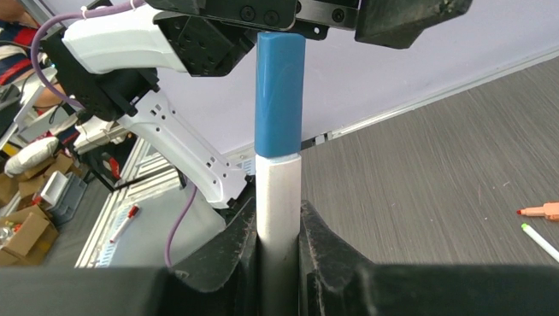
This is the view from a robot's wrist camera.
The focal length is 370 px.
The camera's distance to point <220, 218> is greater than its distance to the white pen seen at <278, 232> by 67.8 cm.
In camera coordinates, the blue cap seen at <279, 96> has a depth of 8.8 cm.
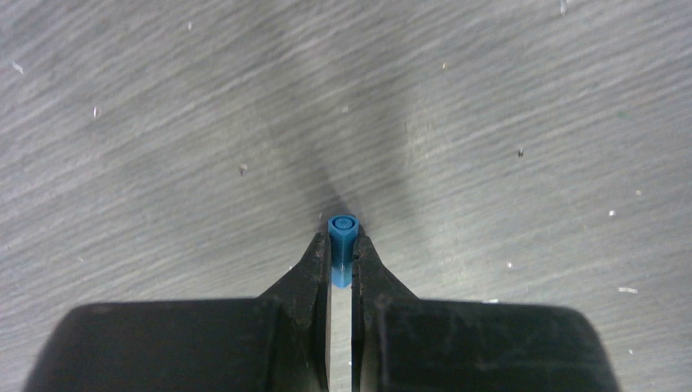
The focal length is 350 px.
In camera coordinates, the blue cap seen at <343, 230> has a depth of 13.3 cm.
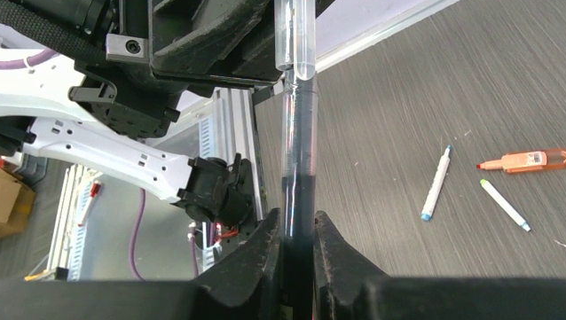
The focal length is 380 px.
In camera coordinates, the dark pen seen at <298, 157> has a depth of 10.4 cm.
